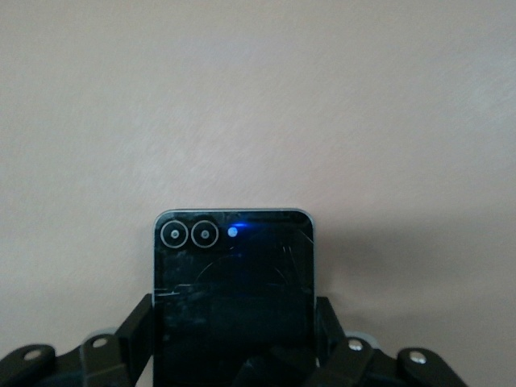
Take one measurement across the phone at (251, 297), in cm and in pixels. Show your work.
Physical span ≈ 7.3 cm
Edge pixels: (153, 298), (314, 297)
Span in pixels = √((314 − 153)² + (298 − 297)²) = 161 px
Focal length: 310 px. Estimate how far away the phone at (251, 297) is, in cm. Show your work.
Depth = focal length × physical span ÷ span in pixels = 310 × 7.3 ÷ 161 = 14.1 cm
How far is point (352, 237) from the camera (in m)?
0.161
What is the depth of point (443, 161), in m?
0.161
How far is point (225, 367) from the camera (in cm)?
14.0
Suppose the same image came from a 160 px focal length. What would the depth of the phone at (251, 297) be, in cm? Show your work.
Depth = focal length × physical span ÷ span in pixels = 160 × 7.3 ÷ 161 = 7.3 cm
